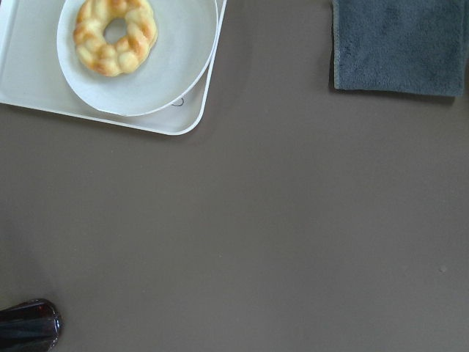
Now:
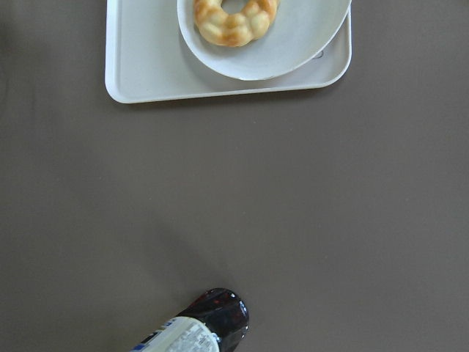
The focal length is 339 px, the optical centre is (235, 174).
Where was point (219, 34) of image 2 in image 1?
[89, 60]
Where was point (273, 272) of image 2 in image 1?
[97, 294]
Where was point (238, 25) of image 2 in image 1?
[107, 57]
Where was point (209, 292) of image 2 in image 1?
[35, 300]
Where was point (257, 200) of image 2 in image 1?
[98, 225]
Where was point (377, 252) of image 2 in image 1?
[185, 297]
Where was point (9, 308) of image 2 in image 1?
out of view
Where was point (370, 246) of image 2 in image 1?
[181, 290]
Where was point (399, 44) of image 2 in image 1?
[248, 112]
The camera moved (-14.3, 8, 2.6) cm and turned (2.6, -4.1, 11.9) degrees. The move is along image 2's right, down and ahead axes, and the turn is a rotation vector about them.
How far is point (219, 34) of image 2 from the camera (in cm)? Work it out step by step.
Match in image 1: (89, 60)
Lens distortion: small
Corrected for the turn = (89, 60) rotated by (-2.6, 4.1, -11.9) degrees = (101, 108)
Disparity in x = 101 − 219 = -118 px
Pixels from centre = 101 − 235 = -134 px
Depth = (focal length × move right − pixels from centre × move ahead) / disparity = (339 × (-14.3) − (-134) × 2.6) / (-118) = (-4847.7 − (-348.4)) / (-118) = -4499.3 / (-118) = 38.1 cm
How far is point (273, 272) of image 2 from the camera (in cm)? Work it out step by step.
Match in image 1: (97, 294)
Lens distortion: small
Corrected for the turn = (97, 294) rotated by (-2.6, 4.1, -11.9) degrees = (151, 332)
Disparity in x = 151 − 273 = -122 px
Pixels from centre = 151 − 235 = -84 px
Depth = (focal length × move right − pixels from centre × move ahead) / disparity = (339 × (-14.3) − (-84) × 2.6) / (-122) = (-4847.7 − (-218.4)) / (-122) = -4629.3 / (-122) = 37.9 cm
